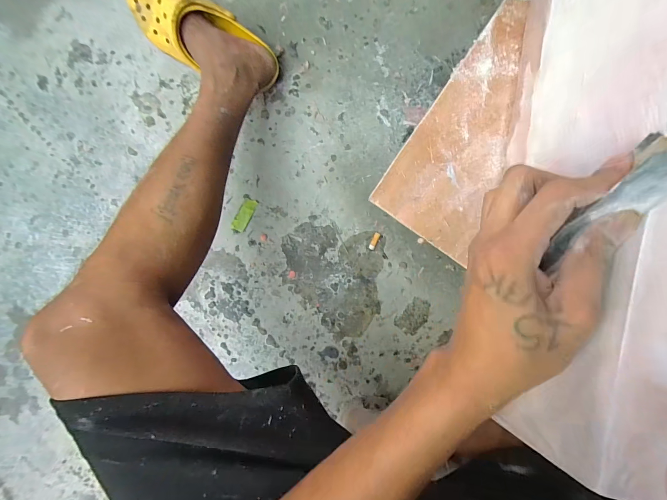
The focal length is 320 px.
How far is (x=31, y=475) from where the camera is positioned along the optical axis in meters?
0.592

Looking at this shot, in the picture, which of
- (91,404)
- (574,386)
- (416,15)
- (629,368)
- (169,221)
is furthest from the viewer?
(416,15)

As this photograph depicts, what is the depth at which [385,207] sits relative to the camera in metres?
0.319

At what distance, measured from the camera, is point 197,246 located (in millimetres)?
387

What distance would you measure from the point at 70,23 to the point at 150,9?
0.676ft

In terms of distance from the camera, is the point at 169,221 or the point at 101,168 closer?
the point at 169,221

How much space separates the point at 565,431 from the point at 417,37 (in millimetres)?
608

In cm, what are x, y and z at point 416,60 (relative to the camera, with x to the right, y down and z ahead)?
(14.8, -33.7, 56.3)

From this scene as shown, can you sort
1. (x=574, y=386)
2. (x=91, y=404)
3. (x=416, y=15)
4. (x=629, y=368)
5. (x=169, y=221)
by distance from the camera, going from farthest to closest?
(x=416, y=15) > (x=169, y=221) > (x=91, y=404) > (x=574, y=386) > (x=629, y=368)

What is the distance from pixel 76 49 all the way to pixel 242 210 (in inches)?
16.82

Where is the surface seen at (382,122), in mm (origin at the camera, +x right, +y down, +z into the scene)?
(89, -230, 570)

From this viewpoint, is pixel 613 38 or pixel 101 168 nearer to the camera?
pixel 613 38

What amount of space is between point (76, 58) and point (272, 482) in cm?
76.7

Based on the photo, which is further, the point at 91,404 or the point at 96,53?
the point at 96,53

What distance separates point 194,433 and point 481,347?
10.50 inches

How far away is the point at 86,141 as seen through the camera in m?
0.592

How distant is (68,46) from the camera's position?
584mm

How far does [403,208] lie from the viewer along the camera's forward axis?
31.8 centimetres

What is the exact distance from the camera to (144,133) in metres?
0.589

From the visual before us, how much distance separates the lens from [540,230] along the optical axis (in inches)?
6.62

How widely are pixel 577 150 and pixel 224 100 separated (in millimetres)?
433

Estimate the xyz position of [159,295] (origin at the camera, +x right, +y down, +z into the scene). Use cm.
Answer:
(-18.4, 4.8, 33.6)

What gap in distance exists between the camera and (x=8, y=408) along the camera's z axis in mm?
606
